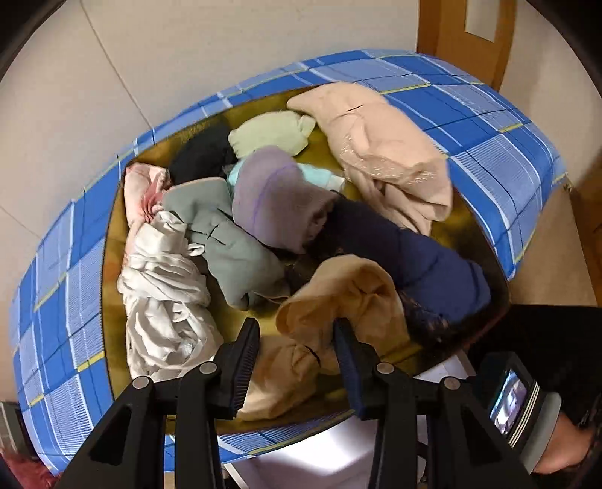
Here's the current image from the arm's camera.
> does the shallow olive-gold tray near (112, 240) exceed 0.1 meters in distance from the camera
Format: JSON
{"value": true}
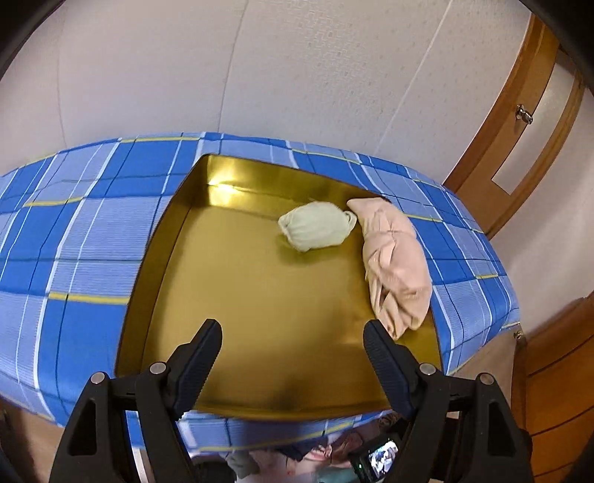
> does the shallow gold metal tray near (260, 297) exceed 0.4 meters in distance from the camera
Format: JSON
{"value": false}
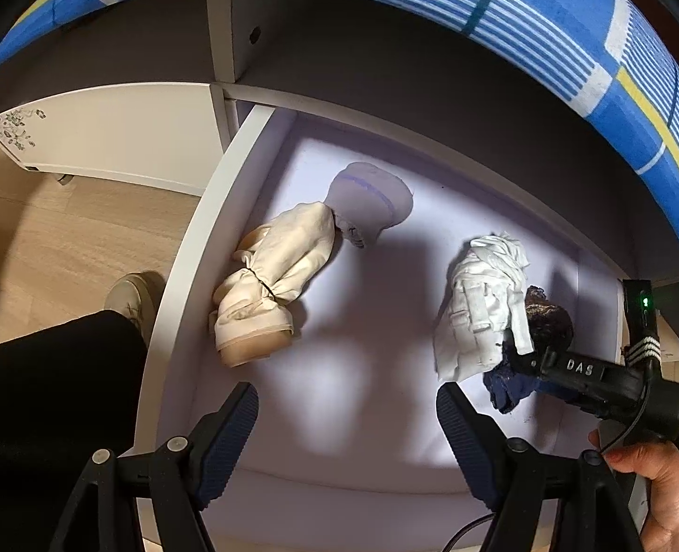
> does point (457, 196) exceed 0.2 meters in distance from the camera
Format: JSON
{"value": true}
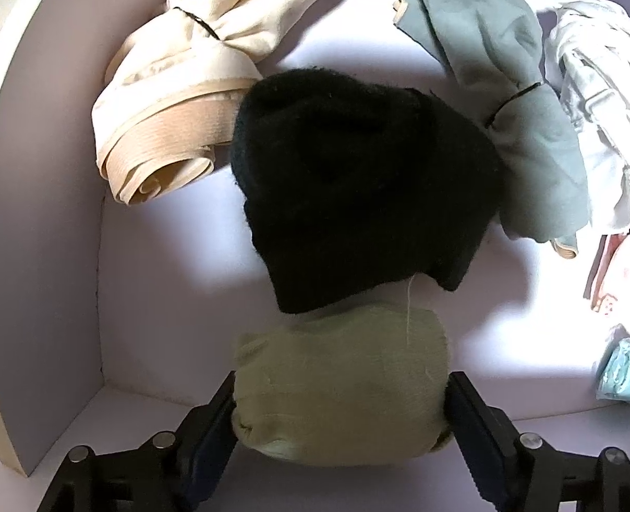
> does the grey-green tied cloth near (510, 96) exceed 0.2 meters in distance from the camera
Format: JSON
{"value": false}
